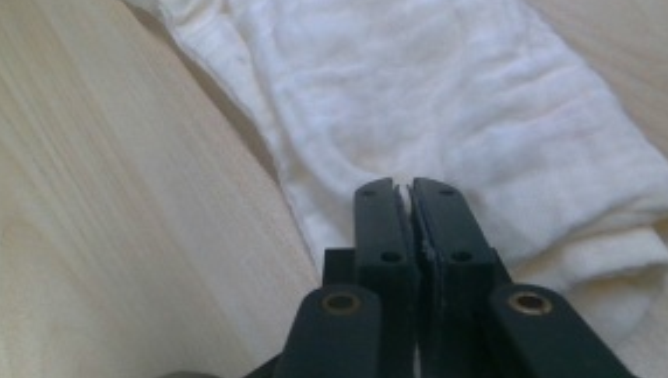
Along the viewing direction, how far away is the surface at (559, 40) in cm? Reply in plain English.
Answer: Approximately 10.6cm.
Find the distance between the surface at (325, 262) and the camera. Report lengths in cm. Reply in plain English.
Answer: I'd say 8.6cm.
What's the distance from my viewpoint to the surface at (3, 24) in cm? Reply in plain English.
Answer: Approximately 18.4cm.
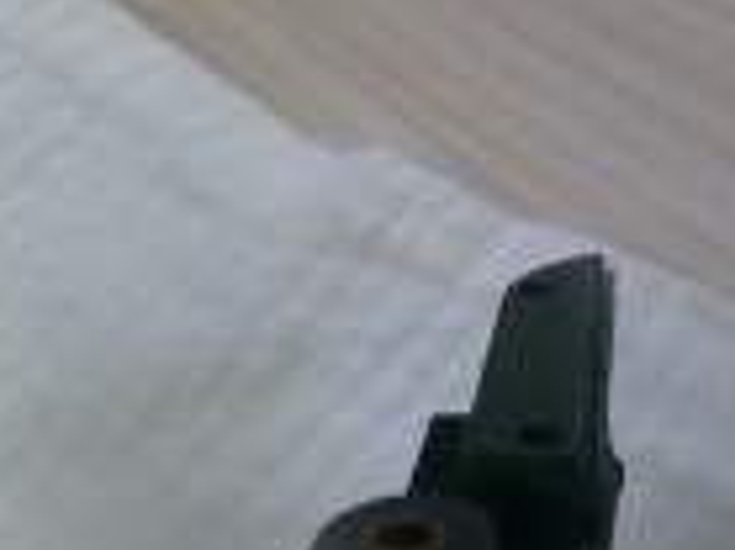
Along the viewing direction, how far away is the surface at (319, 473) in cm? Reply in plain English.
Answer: Approximately 14.3cm.
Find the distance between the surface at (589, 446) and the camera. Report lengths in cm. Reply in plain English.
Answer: I'd say 7.5cm.
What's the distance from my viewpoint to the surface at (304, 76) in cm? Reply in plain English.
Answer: Approximately 18.1cm.
